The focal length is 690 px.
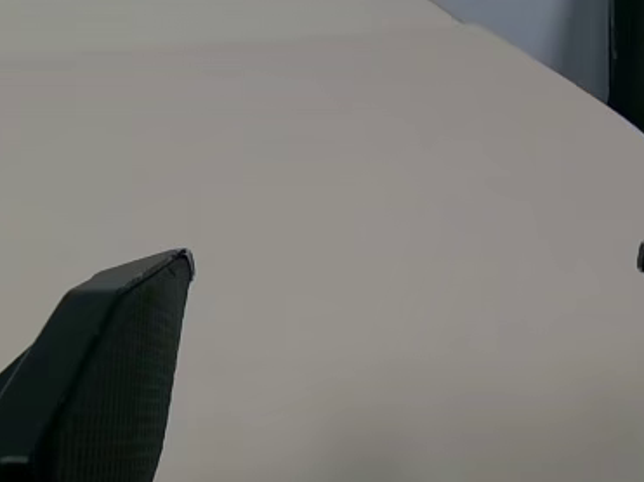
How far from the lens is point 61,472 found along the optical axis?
0.06 m

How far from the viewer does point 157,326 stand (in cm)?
9.0

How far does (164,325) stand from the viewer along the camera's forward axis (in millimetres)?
93

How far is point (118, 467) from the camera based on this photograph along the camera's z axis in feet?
0.25

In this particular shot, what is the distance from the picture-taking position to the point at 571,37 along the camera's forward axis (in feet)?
2.84

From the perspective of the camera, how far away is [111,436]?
0.244ft

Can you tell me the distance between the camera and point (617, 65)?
2.751 feet
